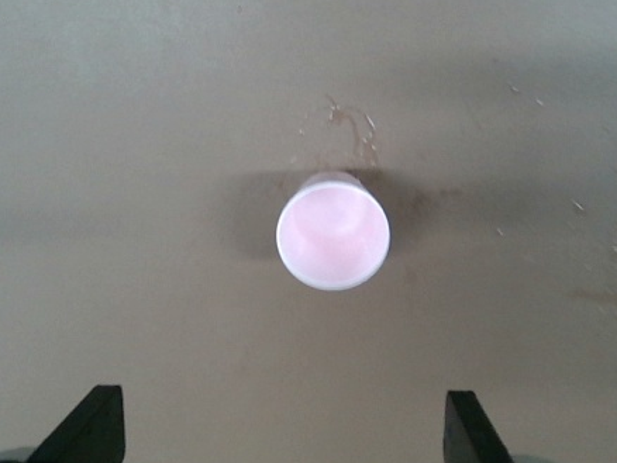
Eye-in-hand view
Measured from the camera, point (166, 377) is 51.9 cm away.
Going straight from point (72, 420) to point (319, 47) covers 34.3 cm.
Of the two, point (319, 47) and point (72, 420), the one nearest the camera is point (72, 420).
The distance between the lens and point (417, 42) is 41.1 cm.
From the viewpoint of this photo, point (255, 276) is 48.1 cm away.
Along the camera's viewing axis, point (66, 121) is 44.0 cm out.
